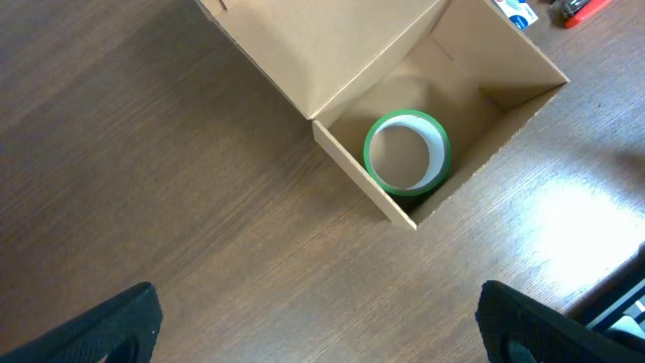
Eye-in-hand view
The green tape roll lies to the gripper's right.
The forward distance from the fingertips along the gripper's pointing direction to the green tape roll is 0.279 metres.
